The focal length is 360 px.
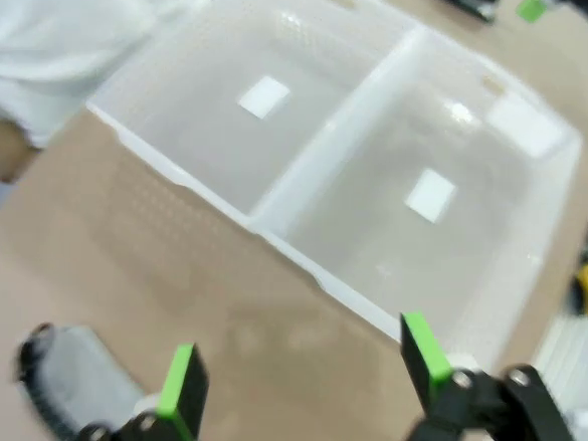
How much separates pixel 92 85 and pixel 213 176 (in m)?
0.26

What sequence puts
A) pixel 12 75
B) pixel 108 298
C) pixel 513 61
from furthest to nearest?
1. pixel 513 61
2. pixel 12 75
3. pixel 108 298

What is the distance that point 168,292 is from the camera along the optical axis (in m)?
0.32

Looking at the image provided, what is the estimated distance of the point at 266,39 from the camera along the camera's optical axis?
41.5 centimetres

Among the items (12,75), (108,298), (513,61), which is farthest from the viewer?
(513,61)

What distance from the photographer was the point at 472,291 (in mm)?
326

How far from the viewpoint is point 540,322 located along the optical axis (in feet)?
1.04

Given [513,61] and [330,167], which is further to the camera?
[513,61]

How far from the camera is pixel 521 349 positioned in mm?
308

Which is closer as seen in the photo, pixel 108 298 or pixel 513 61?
pixel 108 298

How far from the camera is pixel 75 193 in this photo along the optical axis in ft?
1.15

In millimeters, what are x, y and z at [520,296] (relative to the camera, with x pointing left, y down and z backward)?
(-182, 60, -251)

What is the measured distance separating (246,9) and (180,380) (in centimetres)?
42.8

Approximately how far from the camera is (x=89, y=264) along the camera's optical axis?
0.33 m

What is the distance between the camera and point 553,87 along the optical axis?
0.41 m

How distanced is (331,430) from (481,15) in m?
0.59

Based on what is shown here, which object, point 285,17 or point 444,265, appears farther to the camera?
point 285,17

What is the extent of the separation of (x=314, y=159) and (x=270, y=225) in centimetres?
6.5

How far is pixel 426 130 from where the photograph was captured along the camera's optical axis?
37.8 centimetres

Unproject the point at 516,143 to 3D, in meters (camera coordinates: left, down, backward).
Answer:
(-0.262, -0.093, -0.371)

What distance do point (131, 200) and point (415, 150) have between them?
11.86 inches

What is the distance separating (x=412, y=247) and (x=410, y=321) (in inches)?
8.77

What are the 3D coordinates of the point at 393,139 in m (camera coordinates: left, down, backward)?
(-0.106, -0.087, -0.373)
